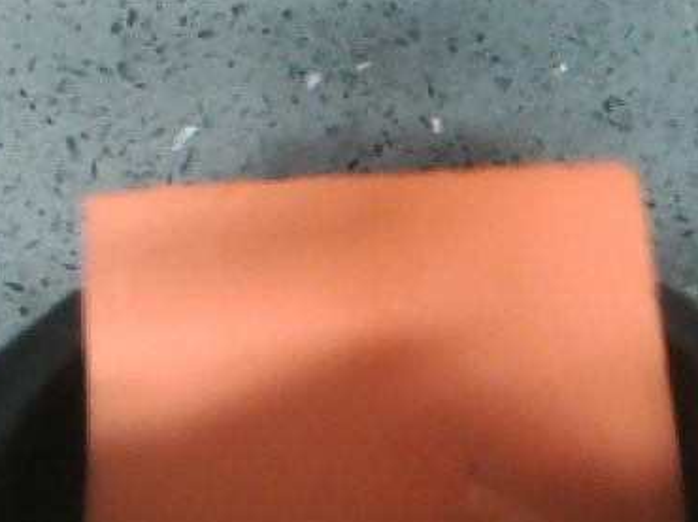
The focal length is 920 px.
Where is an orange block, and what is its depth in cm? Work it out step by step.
Location: (378, 391)
Edge pixels: (89, 393), (668, 393)
Apparent span = 668 − 89 = 579 px
True span ≈ 5.8 cm
Depth = focal length × true span / apparent span = 920 × 5.8 / 579 = 9.2 cm
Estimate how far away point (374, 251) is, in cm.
9.5
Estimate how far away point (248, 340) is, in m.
0.092
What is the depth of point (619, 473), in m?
0.092
